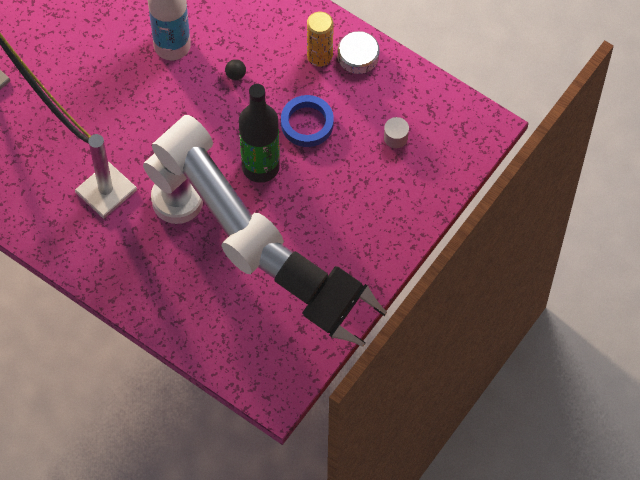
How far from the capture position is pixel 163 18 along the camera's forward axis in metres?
4.03

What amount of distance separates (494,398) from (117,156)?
3.737ft

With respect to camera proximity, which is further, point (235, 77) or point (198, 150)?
point (235, 77)

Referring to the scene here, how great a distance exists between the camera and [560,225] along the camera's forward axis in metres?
4.31

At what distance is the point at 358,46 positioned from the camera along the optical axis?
415.0 centimetres

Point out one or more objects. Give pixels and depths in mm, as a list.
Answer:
- can [358,52]: 4144 mm
- cylinder [396,132]: 4058 mm

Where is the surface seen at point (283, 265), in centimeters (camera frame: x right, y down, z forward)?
(-6.6, 4.6, 368.0)

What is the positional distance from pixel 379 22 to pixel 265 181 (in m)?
1.18

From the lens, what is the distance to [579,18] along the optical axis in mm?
5126

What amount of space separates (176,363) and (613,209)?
4.716ft

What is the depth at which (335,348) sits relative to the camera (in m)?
3.90

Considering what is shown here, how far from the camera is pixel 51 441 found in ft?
15.21

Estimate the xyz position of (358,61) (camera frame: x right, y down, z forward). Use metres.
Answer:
(0.078, -0.361, 4.135)

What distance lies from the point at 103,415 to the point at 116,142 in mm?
831

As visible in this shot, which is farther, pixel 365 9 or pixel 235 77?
pixel 365 9

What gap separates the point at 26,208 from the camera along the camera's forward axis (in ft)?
13.21

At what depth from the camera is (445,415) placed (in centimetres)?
441.7

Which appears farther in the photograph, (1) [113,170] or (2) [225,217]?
(1) [113,170]
